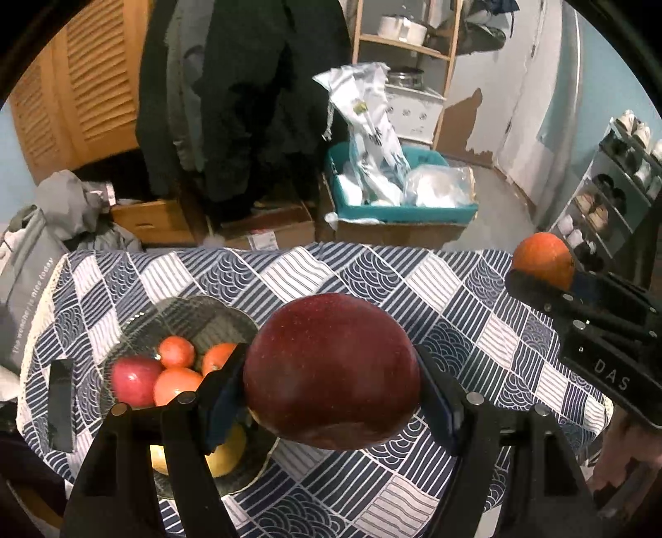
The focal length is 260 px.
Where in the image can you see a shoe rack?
[612, 186]

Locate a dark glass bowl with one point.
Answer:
(199, 315)

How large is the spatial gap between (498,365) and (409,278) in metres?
0.198

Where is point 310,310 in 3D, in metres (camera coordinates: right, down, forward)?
(-0.007, 0.012, 0.094)

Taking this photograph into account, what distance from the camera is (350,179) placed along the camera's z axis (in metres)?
0.582

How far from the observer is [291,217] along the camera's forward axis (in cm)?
76.0

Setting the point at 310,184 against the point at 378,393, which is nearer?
the point at 378,393

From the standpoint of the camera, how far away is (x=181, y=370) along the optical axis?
225 mm

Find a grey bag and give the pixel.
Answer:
(29, 290)

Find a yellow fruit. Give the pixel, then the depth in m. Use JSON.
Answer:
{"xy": [226, 455], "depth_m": 0.175}

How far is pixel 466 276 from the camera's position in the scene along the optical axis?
37.8cm

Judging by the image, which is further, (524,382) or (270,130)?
(270,130)

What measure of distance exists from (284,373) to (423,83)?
3.155 ft

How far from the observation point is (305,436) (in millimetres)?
79

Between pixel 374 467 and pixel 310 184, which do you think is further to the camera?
pixel 310 184

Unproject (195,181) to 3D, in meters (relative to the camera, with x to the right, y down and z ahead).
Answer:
(-0.335, -0.247, 0.543)

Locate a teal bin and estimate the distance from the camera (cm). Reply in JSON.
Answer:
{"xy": [397, 211], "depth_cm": 50.8}

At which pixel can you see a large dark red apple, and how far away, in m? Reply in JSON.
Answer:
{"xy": [333, 368], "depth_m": 0.079}

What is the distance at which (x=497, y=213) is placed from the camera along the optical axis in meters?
1.193

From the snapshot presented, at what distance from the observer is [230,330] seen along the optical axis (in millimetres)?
305

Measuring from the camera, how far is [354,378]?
7.8 centimetres

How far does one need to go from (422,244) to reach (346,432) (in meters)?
0.600

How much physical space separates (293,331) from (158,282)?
33.9cm
